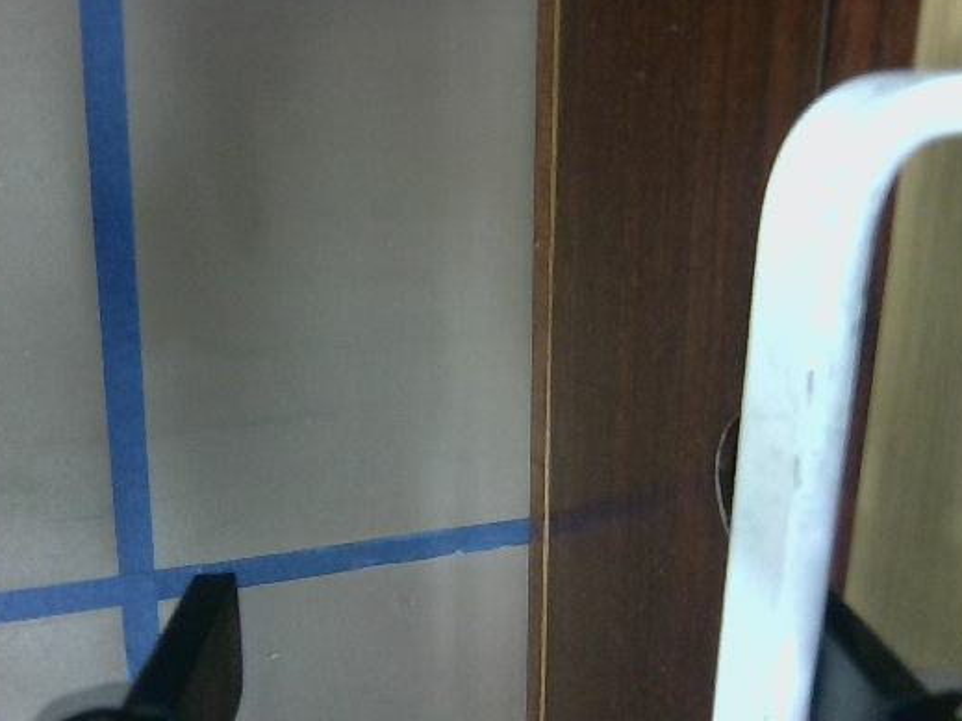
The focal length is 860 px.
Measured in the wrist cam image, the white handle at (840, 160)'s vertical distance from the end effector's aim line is 0.078 meters up.
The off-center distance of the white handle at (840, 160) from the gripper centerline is 0.038 meters right.
